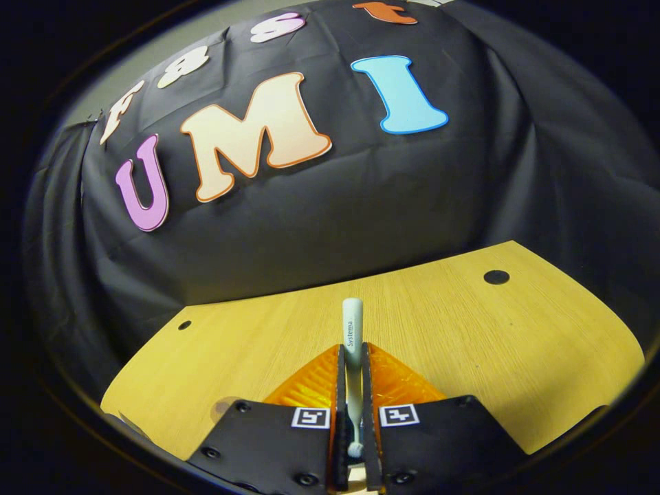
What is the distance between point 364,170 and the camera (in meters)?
0.472

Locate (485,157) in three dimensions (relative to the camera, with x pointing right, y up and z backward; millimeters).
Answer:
(395, 276, -422)

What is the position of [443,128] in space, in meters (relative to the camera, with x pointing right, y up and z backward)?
(0.265, 0.334, -0.411)

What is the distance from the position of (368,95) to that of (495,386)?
26.26 inches

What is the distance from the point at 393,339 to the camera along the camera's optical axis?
0.978 ft

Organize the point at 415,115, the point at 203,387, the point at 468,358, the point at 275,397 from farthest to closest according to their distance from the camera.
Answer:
the point at 415,115 → the point at 203,387 → the point at 468,358 → the point at 275,397

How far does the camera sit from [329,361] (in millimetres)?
114

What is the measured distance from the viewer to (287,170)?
1.600 feet

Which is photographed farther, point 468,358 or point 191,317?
point 191,317

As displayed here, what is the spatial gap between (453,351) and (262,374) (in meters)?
0.300

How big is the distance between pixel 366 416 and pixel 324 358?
0.199ft

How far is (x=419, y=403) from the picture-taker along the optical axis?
6.6 cm

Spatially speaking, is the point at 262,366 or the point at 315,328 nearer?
the point at 262,366

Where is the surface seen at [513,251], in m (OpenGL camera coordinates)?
(0.441, -0.007, -0.395)

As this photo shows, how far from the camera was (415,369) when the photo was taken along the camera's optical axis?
0.751 feet

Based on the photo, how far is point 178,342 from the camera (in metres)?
0.471

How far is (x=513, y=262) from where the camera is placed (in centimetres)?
35.3

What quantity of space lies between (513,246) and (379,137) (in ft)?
1.497

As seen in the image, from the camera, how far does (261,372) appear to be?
30.1 cm

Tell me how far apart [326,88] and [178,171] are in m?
0.468

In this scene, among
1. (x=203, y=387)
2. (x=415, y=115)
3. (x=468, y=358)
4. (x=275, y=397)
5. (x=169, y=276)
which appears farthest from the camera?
(x=169, y=276)

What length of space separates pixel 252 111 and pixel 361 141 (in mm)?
301

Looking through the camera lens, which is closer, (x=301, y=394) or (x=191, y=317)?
(x=301, y=394)
